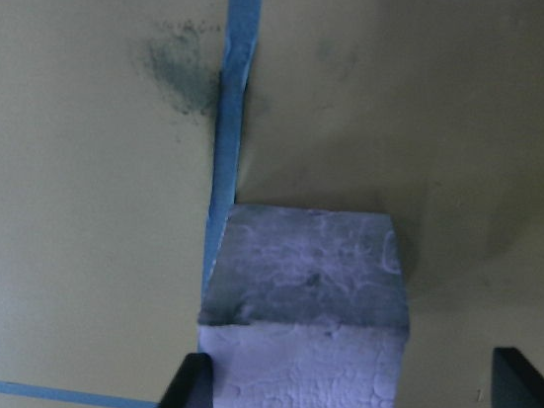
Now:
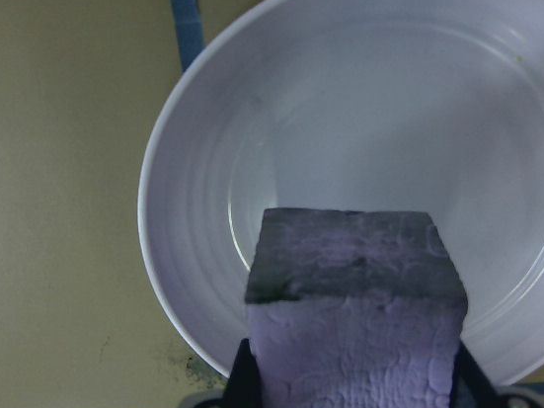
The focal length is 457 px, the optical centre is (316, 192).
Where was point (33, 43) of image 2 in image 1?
out of view
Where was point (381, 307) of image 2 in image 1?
moved
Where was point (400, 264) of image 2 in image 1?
moved
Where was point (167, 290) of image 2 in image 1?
out of view
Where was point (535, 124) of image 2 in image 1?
out of view
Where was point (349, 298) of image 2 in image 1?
moved
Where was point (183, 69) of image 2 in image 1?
out of view
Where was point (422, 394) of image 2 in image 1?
moved
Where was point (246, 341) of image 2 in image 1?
on the gripper
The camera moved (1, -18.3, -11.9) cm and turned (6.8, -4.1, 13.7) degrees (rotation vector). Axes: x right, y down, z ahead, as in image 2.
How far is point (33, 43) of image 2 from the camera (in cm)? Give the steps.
Same point in image 1: out of view, so can't triangulate
Estimated depth ≈ 17.3 cm
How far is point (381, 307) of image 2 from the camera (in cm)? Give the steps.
Same point in image 1: it moved, so can't triangulate
Estimated depth ≈ 12.6 cm
